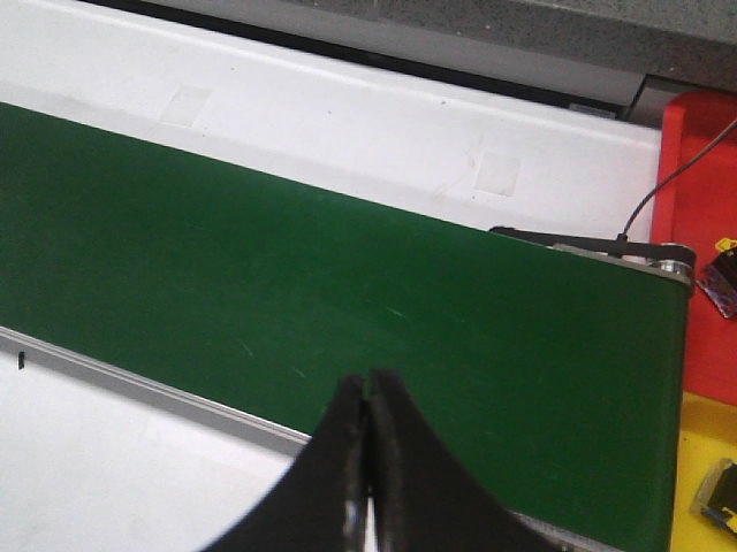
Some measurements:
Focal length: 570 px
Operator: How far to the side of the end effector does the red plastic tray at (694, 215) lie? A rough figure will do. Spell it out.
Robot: twenty-four centimetres right
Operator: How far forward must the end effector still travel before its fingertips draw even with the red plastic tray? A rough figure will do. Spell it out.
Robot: thirty-one centimetres
